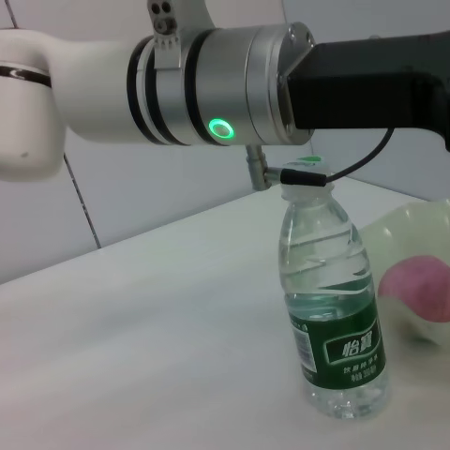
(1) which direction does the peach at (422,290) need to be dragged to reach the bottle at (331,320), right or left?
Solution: Left
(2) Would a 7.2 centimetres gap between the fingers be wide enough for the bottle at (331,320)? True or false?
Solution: True
